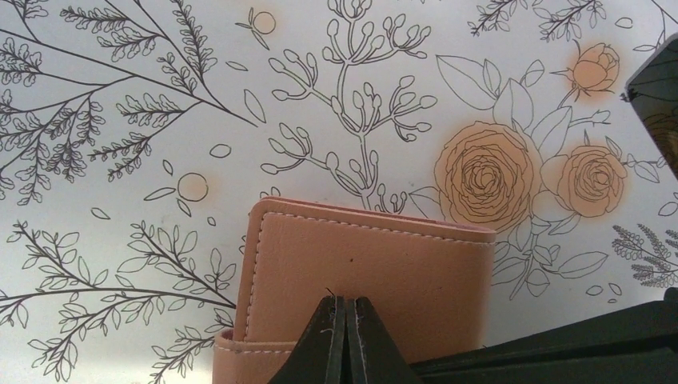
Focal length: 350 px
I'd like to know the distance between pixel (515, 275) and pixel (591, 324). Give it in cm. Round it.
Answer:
4
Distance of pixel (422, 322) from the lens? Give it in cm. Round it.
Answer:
10
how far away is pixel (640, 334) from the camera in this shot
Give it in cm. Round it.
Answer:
7
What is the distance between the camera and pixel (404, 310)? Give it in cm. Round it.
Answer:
10
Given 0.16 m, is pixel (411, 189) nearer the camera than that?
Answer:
Yes
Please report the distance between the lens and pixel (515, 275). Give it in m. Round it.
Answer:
0.12
